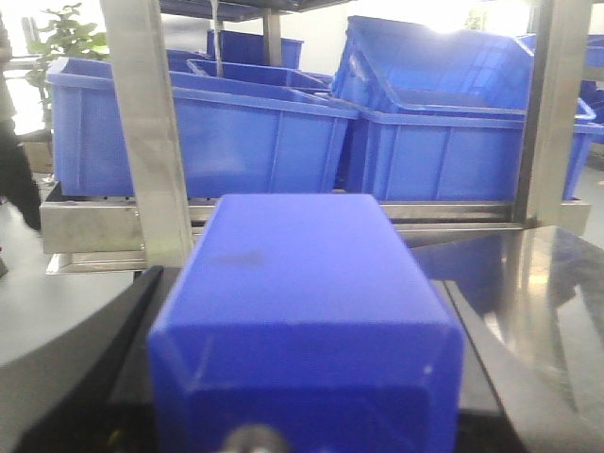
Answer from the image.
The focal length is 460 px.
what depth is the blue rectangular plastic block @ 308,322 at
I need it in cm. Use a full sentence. The blue rectangular plastic block @ 308,322 sits 6.9 cm from the camera.
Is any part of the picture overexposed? Yes, the bright areas near the top.
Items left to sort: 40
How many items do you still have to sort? 40 items
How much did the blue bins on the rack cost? I can't tell their price from a photo.
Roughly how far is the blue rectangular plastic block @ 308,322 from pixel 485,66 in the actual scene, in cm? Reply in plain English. Straight-line distance, the blue rectangular plastic block @ 308,322 to pixel 485,66: 115.9 cm.
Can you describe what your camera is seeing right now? A blue block-shaped object is close to the camera in front of a shiny metal surface, with large blue plastic bins on a metal rack behind it.
